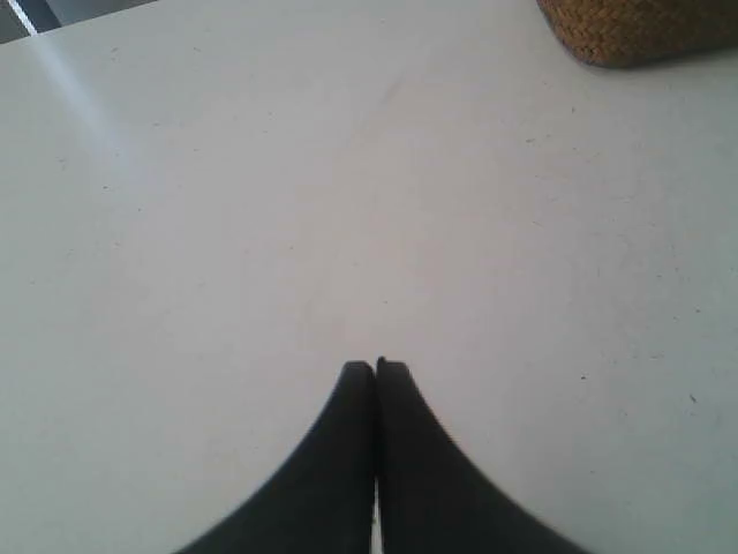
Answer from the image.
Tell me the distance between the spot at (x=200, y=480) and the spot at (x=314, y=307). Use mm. Around 92 millimetres, point to point.
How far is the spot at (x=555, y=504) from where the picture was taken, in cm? Maybe 19.7 centimetres.
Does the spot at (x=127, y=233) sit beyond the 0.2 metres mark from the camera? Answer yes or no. Yes
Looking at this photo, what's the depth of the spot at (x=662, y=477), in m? Roughly 0.195 metres from the viewpoint.
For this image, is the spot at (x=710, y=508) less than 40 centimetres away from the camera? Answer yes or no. Yes
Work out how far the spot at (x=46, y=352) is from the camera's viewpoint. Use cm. Estimated at 29.8 centimetres.
